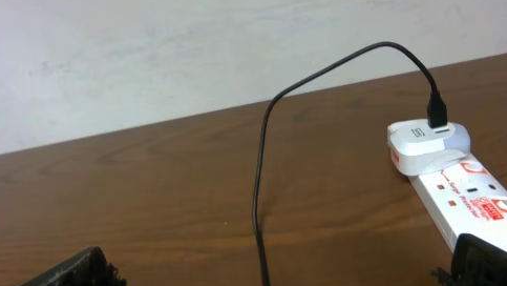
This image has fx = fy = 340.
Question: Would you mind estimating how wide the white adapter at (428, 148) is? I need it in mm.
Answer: Looks like 51 millimeters.

